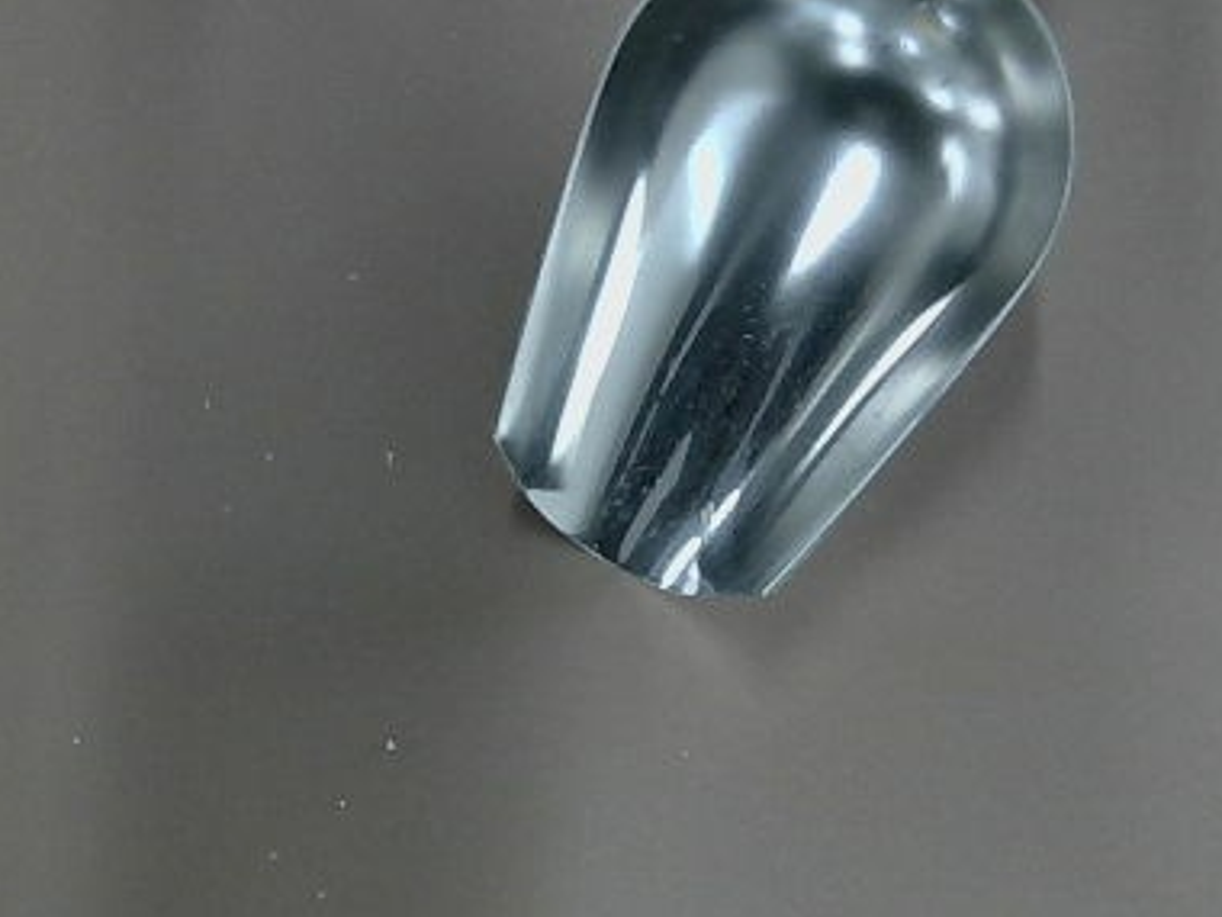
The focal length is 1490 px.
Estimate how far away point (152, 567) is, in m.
0.330
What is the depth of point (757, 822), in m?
0.321
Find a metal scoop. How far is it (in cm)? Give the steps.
Pixel: (811, 201)
Opposite edges: (631, 20), (1067, 165)
Apparent size = sqrt((1067 - 631)^2 + (165 - 20)^2) = 459 px
Real size ≈ 9.2 cm
Depth = focal length * real size / apparent size = 1490 * 9.2 / 459 = 29.9 cm
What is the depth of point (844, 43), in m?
0.309
